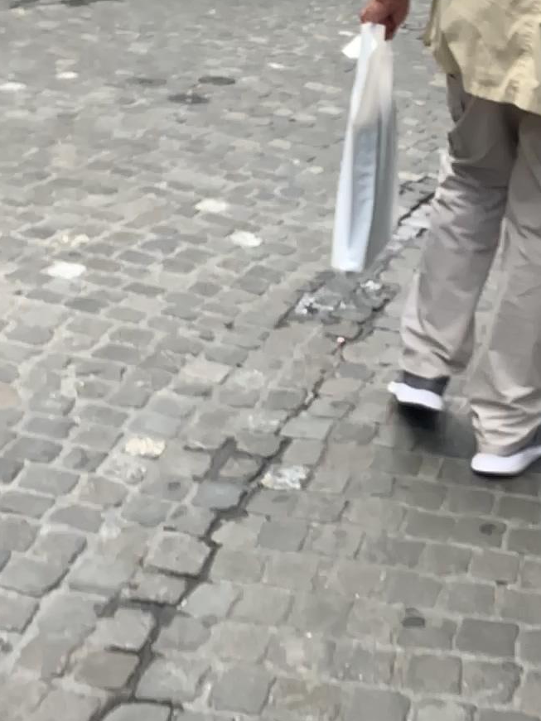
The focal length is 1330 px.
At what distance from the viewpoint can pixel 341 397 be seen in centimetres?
291

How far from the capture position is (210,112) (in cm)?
491

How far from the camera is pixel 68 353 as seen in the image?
3014mm

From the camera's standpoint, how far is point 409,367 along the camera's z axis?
285 cm

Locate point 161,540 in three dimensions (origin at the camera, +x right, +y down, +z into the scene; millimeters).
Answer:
(-189, 314, 2369)

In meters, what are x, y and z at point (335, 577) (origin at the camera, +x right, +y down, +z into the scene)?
(0.11, 0.37, 2.27)

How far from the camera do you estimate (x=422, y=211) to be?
268 centimetres

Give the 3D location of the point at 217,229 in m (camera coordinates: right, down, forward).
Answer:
(-0.15, -0.38, 3.84)

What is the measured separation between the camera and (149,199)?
4020mm

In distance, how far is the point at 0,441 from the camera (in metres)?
2.63

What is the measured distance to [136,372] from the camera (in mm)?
2963

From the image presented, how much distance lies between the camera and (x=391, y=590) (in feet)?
7.35
